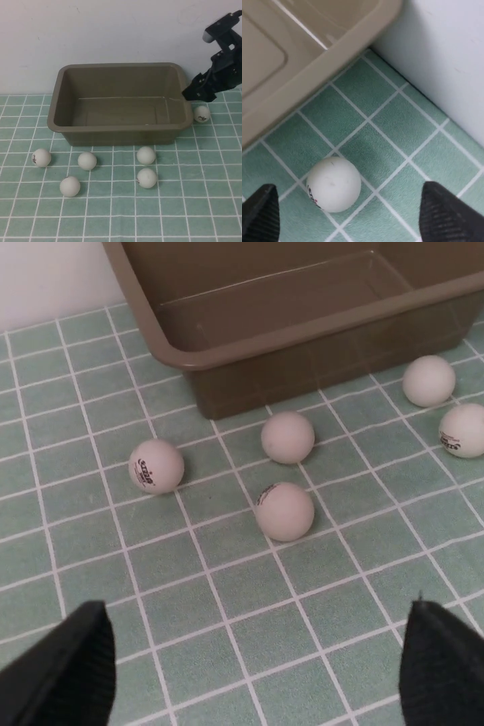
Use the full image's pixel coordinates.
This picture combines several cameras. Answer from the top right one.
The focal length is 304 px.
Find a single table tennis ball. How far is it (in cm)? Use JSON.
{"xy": [333, 184], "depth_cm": 20.7}
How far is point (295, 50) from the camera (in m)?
0.277
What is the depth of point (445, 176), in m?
0.244
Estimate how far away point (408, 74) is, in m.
0.276
